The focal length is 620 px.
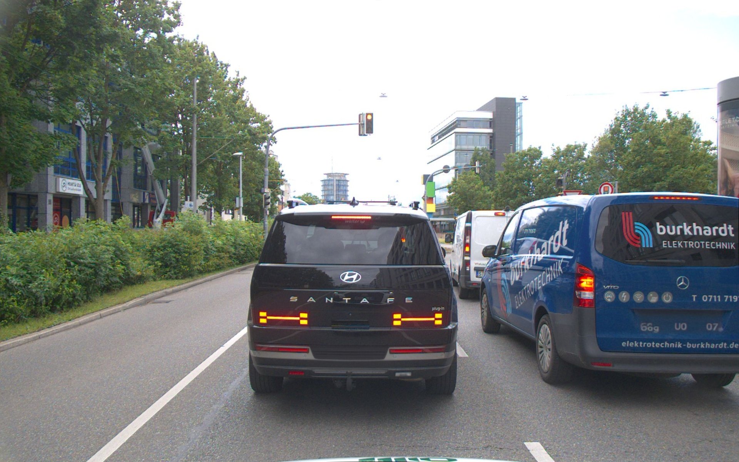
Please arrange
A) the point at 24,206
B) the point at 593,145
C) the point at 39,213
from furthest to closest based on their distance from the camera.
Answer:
the point at 593,145, the point at 24,206, the point at 39,213

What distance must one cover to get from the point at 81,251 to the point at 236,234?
11.1 metres

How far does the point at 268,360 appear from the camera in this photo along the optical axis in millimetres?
5035

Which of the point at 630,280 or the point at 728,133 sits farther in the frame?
the point at 728,133

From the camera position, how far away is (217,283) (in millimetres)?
18406

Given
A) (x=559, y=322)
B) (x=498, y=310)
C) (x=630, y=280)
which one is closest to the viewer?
(x=630, y=280)

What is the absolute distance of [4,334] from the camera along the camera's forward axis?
8847 millimetres

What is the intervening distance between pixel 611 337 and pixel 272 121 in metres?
56.4

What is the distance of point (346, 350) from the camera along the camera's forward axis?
4891 millimetres

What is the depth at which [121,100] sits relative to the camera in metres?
26.0

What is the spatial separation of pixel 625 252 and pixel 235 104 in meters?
45.4

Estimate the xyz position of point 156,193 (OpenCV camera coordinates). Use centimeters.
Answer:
(-1495, -223, 4250)

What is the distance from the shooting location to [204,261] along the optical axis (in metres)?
19.2

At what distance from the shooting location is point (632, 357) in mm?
5403

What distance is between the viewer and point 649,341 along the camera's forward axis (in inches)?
215

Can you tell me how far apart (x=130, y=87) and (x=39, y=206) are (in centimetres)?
1671

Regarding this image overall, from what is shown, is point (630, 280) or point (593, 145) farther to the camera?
point (593, 145)

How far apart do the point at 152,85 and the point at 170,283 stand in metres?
12.7

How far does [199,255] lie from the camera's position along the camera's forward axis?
1852 centimetres

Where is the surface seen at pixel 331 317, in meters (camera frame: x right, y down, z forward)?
(-0.34, 0.67, 4.86)

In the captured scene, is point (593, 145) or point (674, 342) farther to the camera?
point (593, 145)

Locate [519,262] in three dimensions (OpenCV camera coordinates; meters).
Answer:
(1.78, 0.42, 7.71)

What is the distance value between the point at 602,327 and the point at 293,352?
2.70 metres
